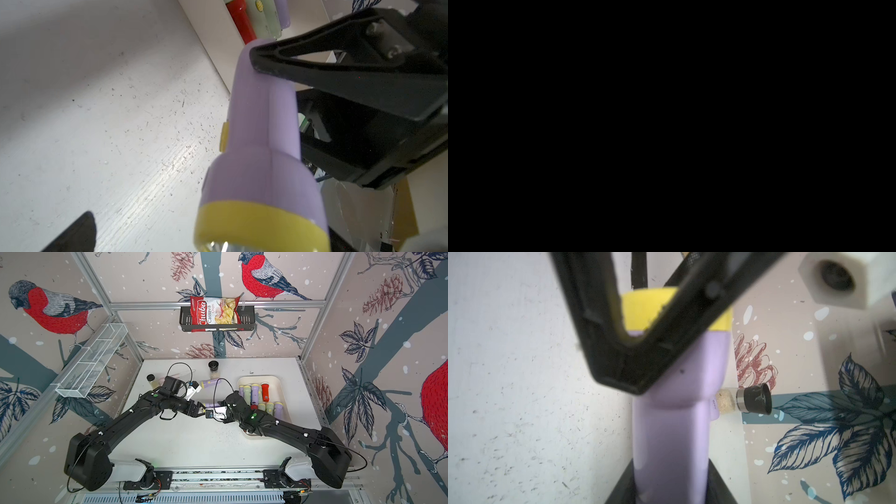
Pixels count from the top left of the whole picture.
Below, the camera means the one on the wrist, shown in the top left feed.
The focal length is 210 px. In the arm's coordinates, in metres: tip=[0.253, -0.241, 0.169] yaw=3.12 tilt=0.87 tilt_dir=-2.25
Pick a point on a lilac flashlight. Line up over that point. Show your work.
Lilac flashlight: pixel (261, 125)
Where the gripper would land: (111, 176)
Error right in the picture ≈ 0.018 m
Error up in the picture ≈ 0.039 m
Picture right, in the arm's axes = (cos(yaw), sin(yaw)) = (cos(3.12), sin(3.12)) = (-1.000, 0.022)
Picture up, in the arm's axes = (-sin(yaw), cos(yaw)) = (-0.022, -1.000)
Move = error right × picture right + error up × picture up = 0.018 × (-1.000, 0.022) + 0.039 × (-0.022, -1.000) = (-0.019, -0.039) m
New position = tip + move = (0.253, -0.241) + (-0.019, -0.039) = (0.234, -0.280) m
Length of the move = √((-0.019)² + (-0.039)²) = 0.043 m
Lined up before the move (within 0.02 m)? 0.043 ≥ 0.02, so no
